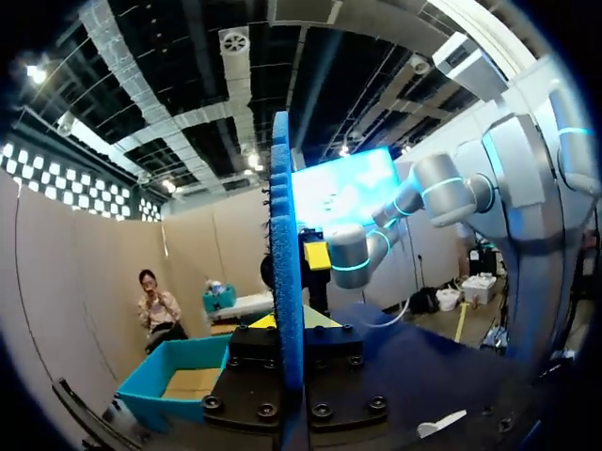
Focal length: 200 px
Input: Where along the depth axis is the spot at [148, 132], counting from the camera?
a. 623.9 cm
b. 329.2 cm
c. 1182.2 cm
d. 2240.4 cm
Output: b
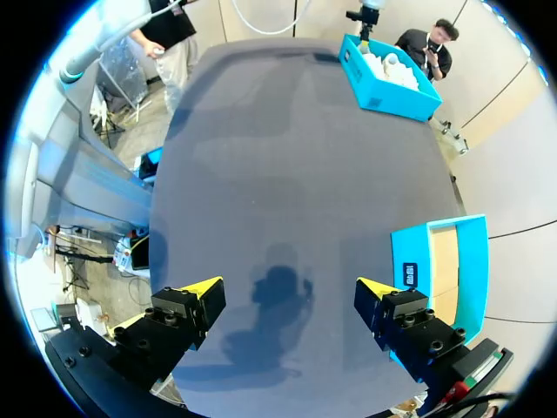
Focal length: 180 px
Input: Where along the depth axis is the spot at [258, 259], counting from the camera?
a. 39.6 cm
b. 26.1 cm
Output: a
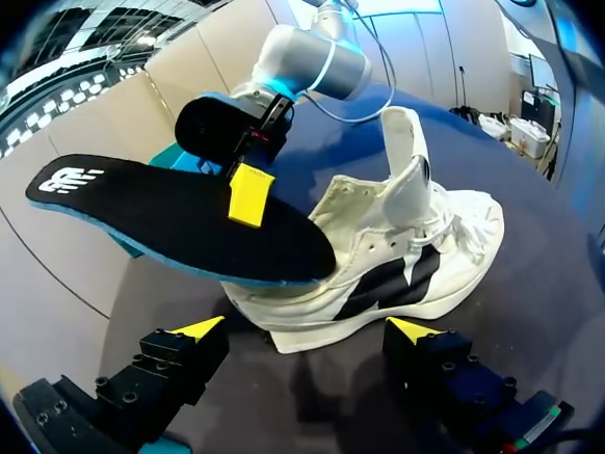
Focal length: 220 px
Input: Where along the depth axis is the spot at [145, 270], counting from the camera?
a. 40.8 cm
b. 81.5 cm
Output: a
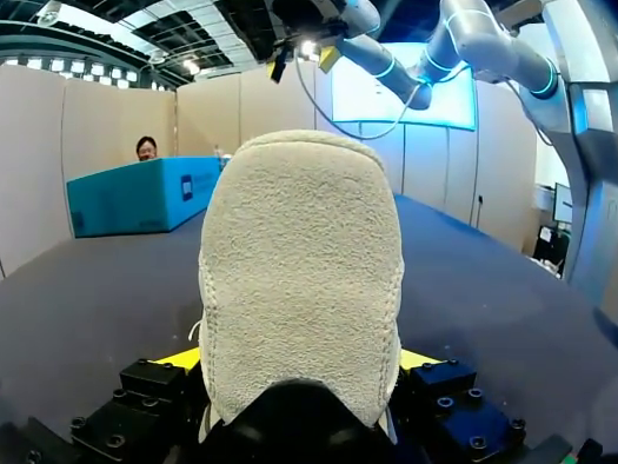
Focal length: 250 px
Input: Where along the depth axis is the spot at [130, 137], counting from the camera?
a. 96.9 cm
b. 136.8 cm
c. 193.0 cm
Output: c
